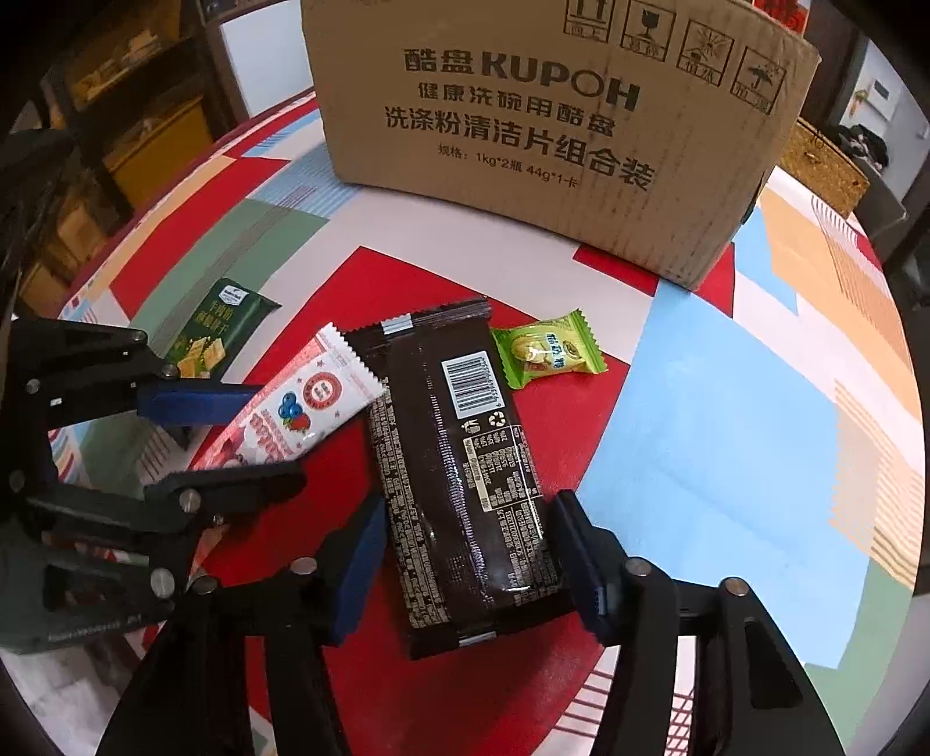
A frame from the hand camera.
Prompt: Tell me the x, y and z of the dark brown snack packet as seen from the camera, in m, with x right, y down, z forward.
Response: (-0.003, 0.021, 0.113)

